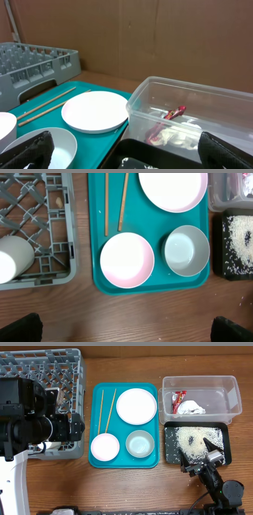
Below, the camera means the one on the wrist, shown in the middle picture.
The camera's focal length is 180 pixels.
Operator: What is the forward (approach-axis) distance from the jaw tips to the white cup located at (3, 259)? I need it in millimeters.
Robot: Close to 172mm.
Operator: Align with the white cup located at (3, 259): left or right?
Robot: Should be left.
